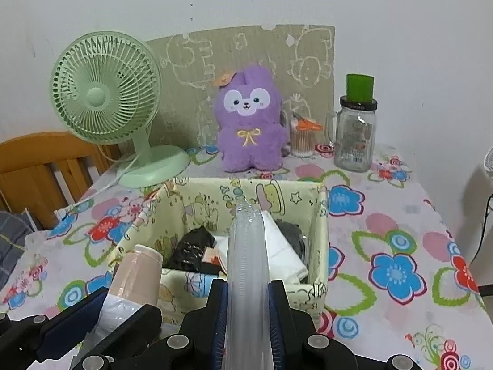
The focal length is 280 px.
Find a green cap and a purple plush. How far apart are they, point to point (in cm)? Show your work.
Green cap: pixel (360, 85), depth ≈ 41.3 cm
Purple plush: pixel (246, 107), depth ≈ 49.6 cm
Gap across the image ≈ 20.1 cm
Depth gap = 49.6 - 41.3 = 8.3 cm
Total distance = √(gap across the image² + depth gap²) = √(20.1² + 8.3²) = 21.7 cm
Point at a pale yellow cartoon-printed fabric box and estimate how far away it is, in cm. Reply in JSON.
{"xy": [184, 204], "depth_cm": 35.9}
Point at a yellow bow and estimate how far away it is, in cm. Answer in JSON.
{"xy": [244, 133], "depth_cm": 50.1}
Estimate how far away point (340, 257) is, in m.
0.340
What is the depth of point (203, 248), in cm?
33.3
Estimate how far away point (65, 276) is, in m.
0.349
